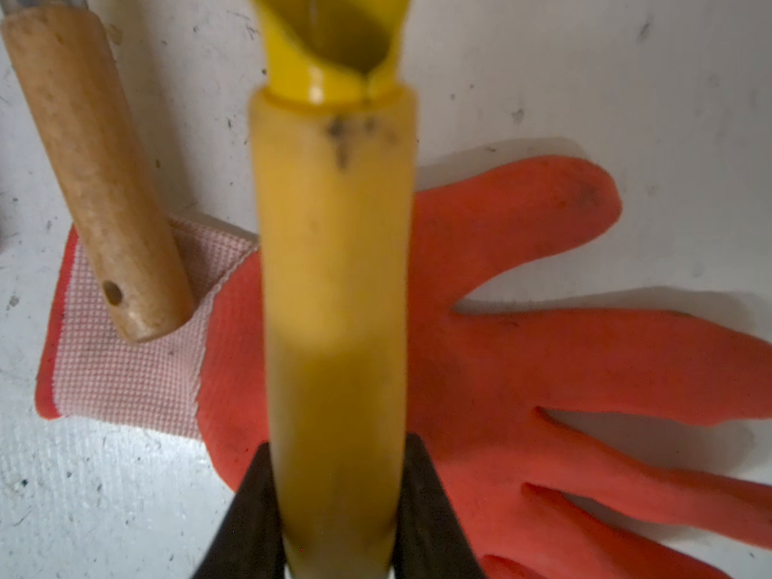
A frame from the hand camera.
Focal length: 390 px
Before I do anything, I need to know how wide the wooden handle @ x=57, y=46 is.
It measures about 0.8 inches.
